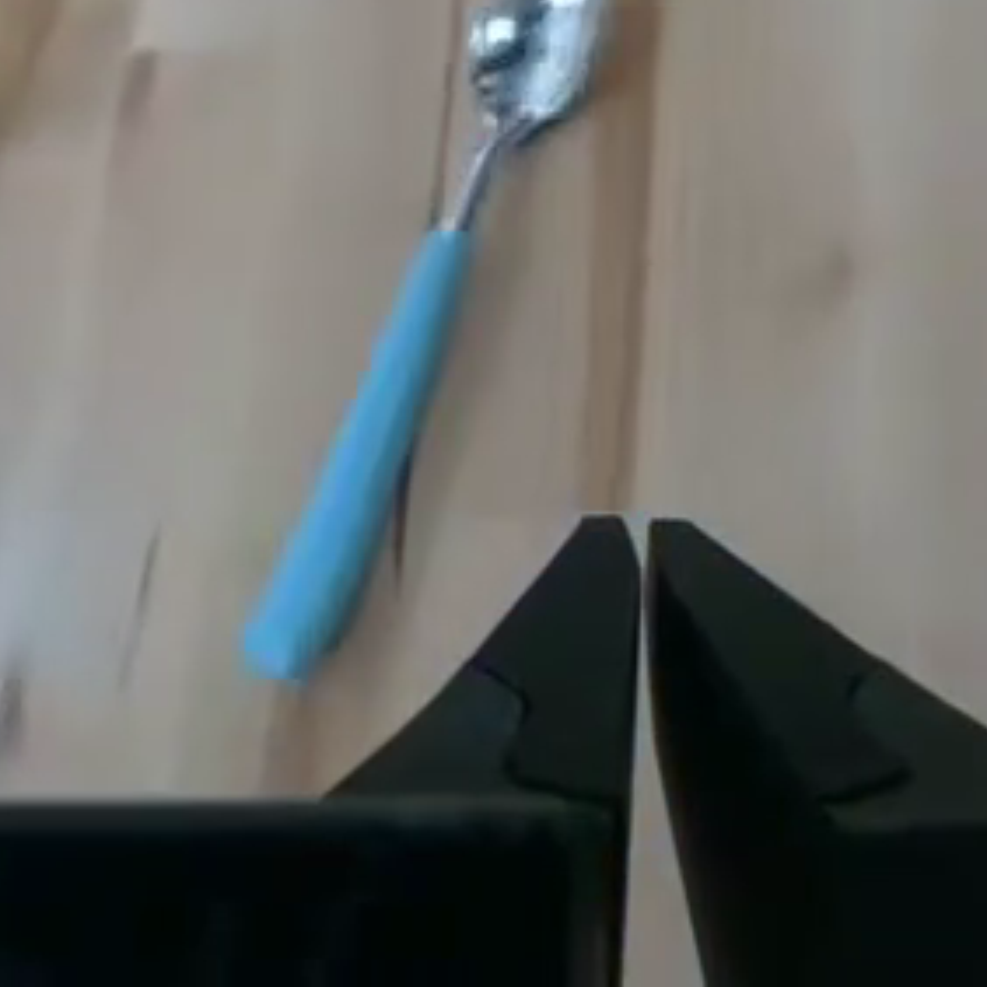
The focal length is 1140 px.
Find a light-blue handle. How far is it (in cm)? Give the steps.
Position in the image: (327, 561)
Edges: (272, 677), (471, 241)
Apparent size = √((471 - 272)² + (677 - 241)²) = 479 px
Real size ≈ 9.0 cm
Depth = focal length · real size / apparent size = 1140 · 9.0 / 479 = 21.4 cm
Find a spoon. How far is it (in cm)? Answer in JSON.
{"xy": [537, 26], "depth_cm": 22.8}
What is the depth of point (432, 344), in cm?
21.7
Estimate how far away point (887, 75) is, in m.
0.208
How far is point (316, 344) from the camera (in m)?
0.230
